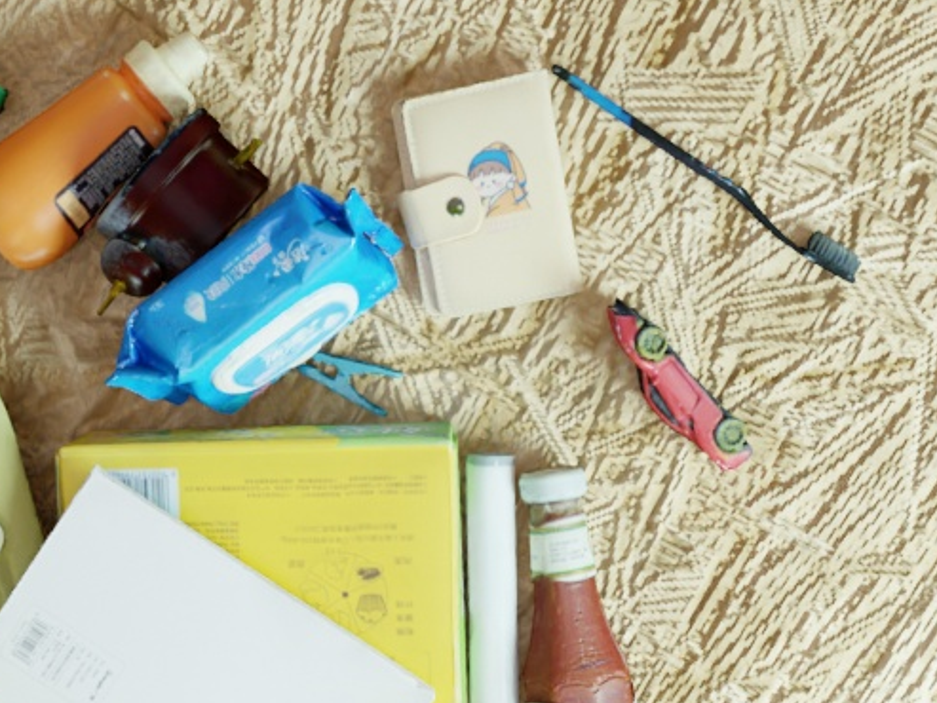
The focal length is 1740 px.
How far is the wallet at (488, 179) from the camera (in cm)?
89.9
